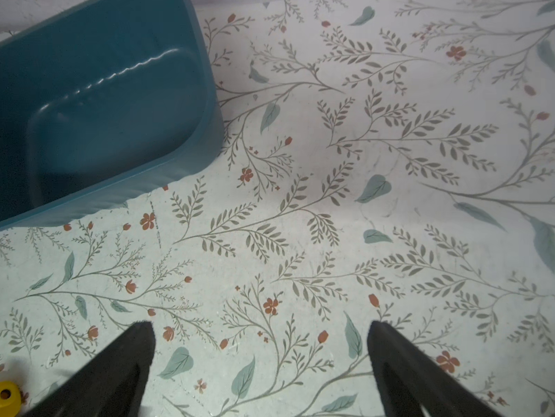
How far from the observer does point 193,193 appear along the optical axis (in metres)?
0.229

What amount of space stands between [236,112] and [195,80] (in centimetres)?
6.2

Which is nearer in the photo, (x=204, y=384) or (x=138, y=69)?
(x=204, y=384)

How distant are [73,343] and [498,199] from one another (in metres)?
0.403

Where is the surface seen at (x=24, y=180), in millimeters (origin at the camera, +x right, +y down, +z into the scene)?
(-288, -29, 242)

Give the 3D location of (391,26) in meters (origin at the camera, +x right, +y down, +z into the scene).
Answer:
(0.114, -0.171, 0.241)

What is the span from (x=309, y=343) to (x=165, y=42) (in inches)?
12.55

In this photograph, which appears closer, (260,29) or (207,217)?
(207,217)

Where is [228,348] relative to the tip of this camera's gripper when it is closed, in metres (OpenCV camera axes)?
(-0.037, 0.065, 0.108)

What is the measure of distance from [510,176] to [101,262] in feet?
1.252

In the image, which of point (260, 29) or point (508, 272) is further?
point (260, 29)

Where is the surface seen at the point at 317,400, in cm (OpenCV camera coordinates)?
(3.2, 14.4, 19.3)

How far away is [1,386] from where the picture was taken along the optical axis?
199 millimetres

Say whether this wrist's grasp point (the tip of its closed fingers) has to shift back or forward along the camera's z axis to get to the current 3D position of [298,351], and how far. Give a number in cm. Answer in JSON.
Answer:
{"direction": "forward", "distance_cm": 10.4}

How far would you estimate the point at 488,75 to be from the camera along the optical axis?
225mm

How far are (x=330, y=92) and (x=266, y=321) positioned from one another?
0.210 meters

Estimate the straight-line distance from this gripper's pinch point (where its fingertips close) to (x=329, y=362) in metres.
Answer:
0.131

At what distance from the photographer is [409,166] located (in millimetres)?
217

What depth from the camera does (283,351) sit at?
0.658 feet

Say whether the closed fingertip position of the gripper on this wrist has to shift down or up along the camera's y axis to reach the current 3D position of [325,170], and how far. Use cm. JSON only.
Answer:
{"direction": "up", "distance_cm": 8.2}

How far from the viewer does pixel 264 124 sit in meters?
0.235

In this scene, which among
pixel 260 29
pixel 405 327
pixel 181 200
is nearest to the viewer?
pixel 405 327

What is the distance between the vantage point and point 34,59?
0.220 metres

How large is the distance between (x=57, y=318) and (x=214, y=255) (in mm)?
173

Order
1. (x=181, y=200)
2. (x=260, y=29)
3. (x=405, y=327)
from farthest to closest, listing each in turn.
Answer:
(x=260, y=29), (x=181, y=200), (x=405, y=327)

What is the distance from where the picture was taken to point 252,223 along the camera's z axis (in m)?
0.220

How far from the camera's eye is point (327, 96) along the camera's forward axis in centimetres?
23.4
